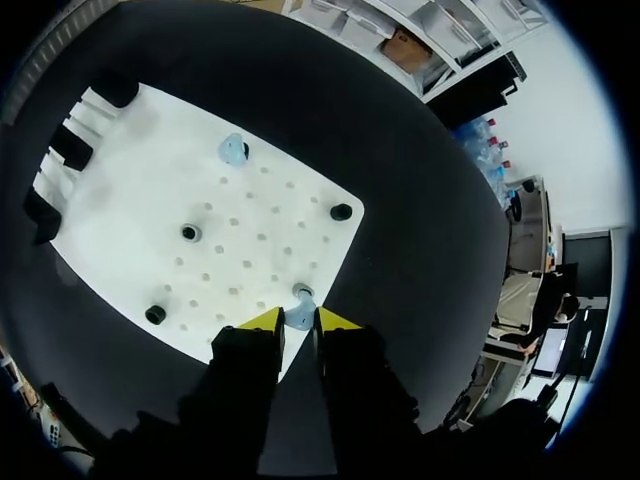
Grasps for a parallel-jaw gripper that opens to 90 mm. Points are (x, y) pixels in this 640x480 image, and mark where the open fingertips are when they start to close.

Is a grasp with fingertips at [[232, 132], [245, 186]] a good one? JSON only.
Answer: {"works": true}

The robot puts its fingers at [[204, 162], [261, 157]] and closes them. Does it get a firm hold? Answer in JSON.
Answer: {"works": true}

